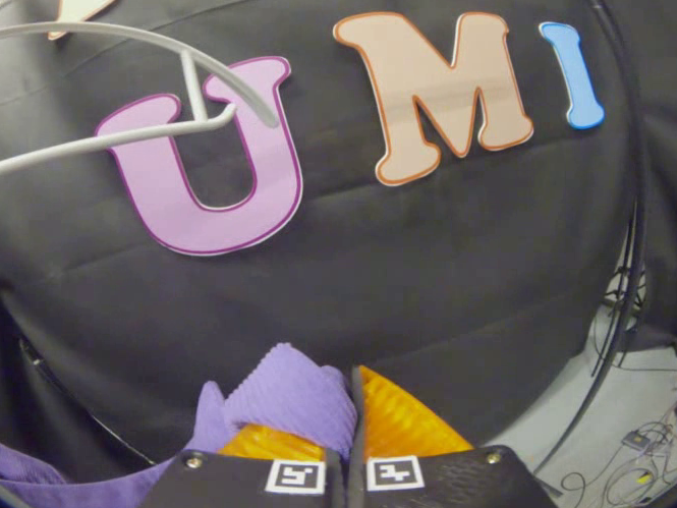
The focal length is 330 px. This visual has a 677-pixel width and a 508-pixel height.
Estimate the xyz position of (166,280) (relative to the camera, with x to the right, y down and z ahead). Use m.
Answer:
(-0.272, 0.051, 0.467)

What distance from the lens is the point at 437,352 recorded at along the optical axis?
1.923 ft

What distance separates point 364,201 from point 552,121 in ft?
1.429

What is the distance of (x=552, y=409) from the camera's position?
34.47 inches

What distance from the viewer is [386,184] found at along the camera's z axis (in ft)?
1.553

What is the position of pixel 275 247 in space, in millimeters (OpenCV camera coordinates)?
(-93, -10, 478)

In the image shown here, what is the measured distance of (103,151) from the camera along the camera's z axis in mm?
368

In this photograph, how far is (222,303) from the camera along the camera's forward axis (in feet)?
1.594

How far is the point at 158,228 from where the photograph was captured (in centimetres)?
43.9

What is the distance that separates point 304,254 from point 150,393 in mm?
412

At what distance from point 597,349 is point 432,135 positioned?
4.141 ft

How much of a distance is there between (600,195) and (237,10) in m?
0.854

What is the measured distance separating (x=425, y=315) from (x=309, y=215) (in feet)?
0.926

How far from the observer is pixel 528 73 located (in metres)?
0.450

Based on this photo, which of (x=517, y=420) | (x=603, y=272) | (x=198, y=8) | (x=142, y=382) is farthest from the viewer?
(x=517, y=420)

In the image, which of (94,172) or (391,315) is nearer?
(94,172)

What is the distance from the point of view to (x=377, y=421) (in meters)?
0.096

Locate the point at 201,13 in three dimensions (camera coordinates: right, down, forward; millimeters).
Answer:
(-208, -400, 324)

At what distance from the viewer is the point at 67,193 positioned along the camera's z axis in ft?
1.145

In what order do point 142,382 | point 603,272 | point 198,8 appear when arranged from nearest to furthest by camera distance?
1. point 198,8
2. point 142,382
3. point 603,272

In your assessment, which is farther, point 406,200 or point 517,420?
point 517,420

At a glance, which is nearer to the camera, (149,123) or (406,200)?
(149,123)

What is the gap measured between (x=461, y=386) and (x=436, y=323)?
0.725 feet
